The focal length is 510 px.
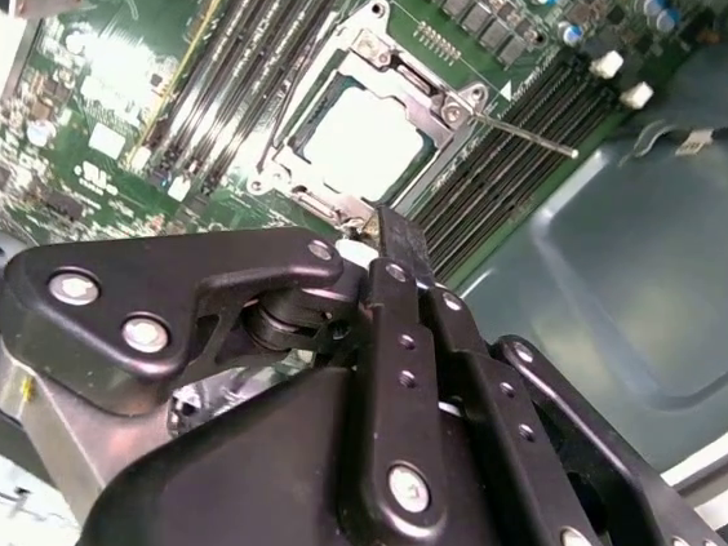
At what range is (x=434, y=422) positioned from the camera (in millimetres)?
76

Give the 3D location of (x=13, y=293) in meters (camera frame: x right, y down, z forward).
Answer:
(-0.046, 0.003, 0.065)

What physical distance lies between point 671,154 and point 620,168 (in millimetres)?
24

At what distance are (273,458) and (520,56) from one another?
8.17 inches

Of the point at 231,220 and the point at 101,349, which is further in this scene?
the point at 231,220

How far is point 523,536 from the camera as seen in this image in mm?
67

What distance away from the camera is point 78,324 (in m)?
0.064

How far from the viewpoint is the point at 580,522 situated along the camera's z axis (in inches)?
2.74

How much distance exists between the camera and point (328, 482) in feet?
0.218

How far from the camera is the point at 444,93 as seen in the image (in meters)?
0.222

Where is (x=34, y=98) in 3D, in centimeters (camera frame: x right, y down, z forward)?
(-14.3, -7.6, 21.7)

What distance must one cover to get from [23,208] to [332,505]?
0.250 meters

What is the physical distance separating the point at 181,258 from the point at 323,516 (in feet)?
0.160

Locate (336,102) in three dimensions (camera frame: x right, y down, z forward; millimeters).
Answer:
(-12, -73, 219)

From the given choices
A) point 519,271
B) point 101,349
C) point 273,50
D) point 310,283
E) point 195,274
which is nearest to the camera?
point 101,349

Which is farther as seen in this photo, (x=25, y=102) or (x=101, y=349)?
(x=25, y=102)

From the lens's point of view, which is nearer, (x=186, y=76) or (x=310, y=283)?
(x=310, y=283)

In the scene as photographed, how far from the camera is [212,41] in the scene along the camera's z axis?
20.5cm

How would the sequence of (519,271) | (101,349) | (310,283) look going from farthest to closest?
(519,271) > (310,283) > (101,349)

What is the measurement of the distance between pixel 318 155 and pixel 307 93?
27 millimetres

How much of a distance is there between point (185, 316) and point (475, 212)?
0.201 metres

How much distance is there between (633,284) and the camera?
19.0 cm

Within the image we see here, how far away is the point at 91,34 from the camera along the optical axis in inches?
8.06
